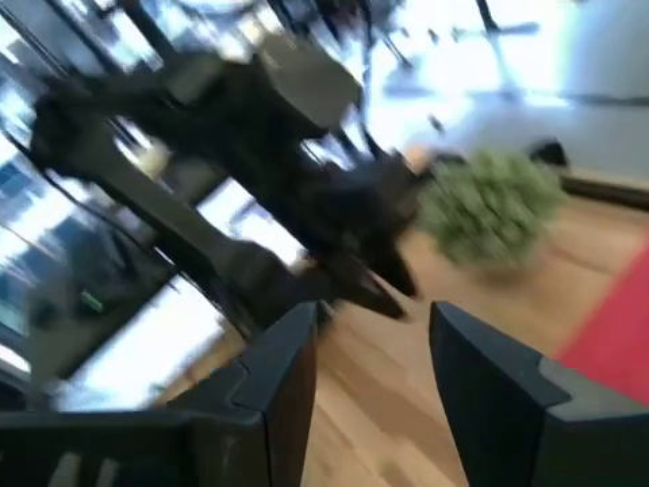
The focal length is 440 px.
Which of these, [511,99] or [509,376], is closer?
[509,376]

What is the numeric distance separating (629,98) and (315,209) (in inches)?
84.53

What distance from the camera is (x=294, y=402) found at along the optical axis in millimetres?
75

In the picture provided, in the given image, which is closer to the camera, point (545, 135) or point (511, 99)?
point (545, 135)

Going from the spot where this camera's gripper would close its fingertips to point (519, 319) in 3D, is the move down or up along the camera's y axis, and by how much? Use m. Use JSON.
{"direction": "down", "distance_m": 0.065}

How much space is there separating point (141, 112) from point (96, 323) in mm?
666

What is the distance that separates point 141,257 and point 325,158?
72.1 cm

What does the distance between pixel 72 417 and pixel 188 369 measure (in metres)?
0.739

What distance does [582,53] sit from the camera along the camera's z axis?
7.581ft

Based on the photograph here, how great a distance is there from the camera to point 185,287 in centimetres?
92.1

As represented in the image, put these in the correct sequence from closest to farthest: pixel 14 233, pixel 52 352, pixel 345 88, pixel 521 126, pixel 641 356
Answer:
pixel 345 88, pixel 641 356, pixel 52 352, pixel 521 126, pixel 14 233

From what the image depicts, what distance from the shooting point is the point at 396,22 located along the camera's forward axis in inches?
132.07

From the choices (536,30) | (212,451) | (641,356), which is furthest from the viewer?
(536,30)

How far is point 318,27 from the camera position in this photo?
224.7 cm

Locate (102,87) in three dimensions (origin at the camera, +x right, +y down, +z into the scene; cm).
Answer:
(-18.7, -13.1, 37.2)

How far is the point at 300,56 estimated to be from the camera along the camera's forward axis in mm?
290

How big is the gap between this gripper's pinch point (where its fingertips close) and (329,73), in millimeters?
228

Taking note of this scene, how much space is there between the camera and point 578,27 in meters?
2.500

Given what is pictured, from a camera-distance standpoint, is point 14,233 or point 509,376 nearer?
point 509,376

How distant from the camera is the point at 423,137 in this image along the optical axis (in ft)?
8.435

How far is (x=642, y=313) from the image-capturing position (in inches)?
16.12

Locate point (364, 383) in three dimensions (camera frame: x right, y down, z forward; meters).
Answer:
(0.048, 0.167, 0.523)

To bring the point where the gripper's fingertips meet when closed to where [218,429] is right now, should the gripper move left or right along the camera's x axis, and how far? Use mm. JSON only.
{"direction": "left", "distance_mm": 23}

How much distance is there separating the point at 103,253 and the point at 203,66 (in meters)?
0.853

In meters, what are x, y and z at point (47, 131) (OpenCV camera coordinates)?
(-0.269, -0.109, 0.432)

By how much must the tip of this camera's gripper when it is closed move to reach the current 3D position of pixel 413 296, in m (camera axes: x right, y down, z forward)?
(0.067, 0.029, 0.285)

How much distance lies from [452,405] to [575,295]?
0.442 metres
